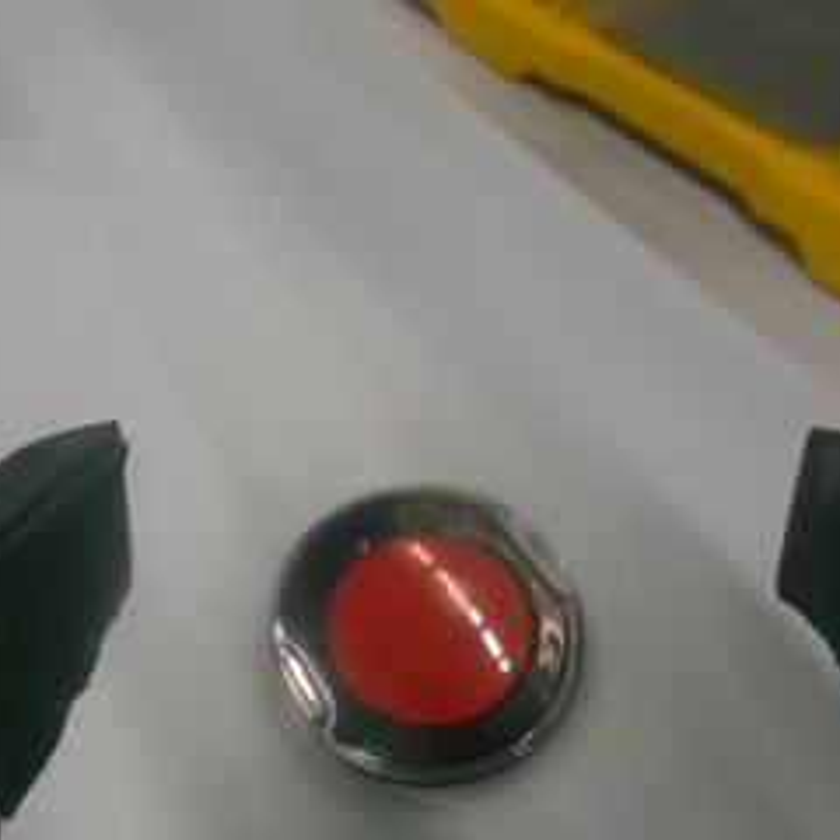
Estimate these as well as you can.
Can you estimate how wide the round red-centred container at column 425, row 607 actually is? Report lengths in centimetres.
5.9 centimetres.
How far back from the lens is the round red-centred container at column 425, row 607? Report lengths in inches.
6.0 inches.
